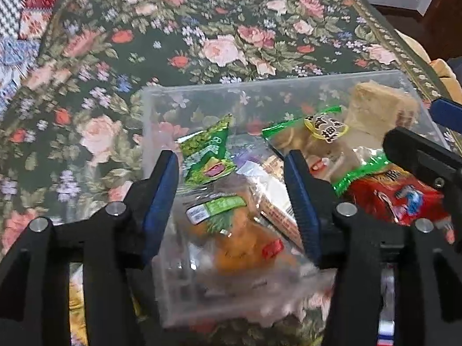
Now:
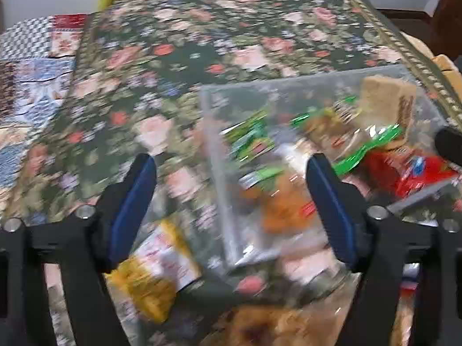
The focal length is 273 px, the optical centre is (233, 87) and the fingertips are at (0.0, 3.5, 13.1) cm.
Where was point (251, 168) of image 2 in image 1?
[203, 196]
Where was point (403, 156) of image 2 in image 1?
[395, 187]
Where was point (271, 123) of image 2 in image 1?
[238, 131]
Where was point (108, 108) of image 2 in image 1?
[55, 104]
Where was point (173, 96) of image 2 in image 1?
[126, 93]
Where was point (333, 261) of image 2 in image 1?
[300, 304]
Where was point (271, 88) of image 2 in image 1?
[241, 90]
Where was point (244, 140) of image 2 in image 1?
[198, 156]
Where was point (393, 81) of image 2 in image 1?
[391, 92]
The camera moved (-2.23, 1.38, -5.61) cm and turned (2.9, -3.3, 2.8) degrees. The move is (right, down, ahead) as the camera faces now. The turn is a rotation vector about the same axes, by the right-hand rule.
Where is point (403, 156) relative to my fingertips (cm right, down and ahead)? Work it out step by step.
Match in image 1: (395, 187)
Lens distortion: too large to triangulate
Estimated depth ≈ 21.9 cm
Right of the camera ≈ 16.5 cm
Down from the camera ≈ 6.7 cm
Offset = (right, down, depth) - fingertips = (16.5, 6.7, 21.9) - (0.0, 3.5, 13.1) = (16.5, 3.2, 8.8) cm
Between the fingers? no
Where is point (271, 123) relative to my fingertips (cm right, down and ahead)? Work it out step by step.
Match in image 1: (238, 131)
Lens distortion: small
Without the rotation = (238, 131) rotated by (-2.9, 3.3, -2.8) degrees = (256, 145)
Disparity in y = 145 - 123 = 22 px
Pixels from centre = 145 - 87 = 58 px
Depth = (focal length * move down - pixels from centre * move ahead) / disparity = (273 * 1.38 - 58 * (-5.61)) / 22 = (376.74 - (-325.38)) / 22 = 702.12 / 22 = 31.9 cm
Right of the camera ≈ 4.6 cm
Down from the camera ≈ 4.2 cm
Offset = (right, down, depth) - fingertips = (4.6, 4.2, 31.9) - (0.0, 3.5, 13.1) = (4.6, 0.7, 18.8) cm
Between the fingers? no
